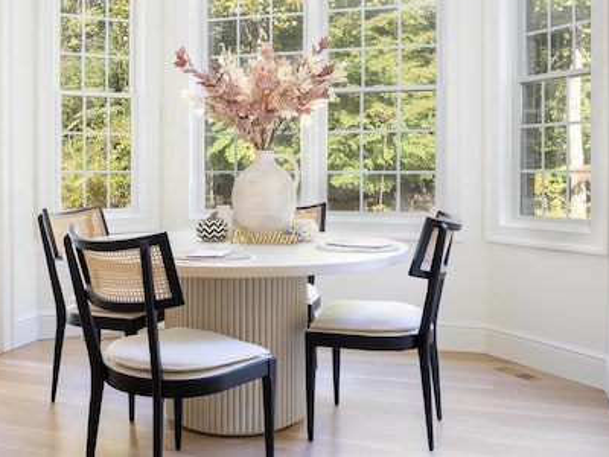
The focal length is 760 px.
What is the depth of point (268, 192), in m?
3.314
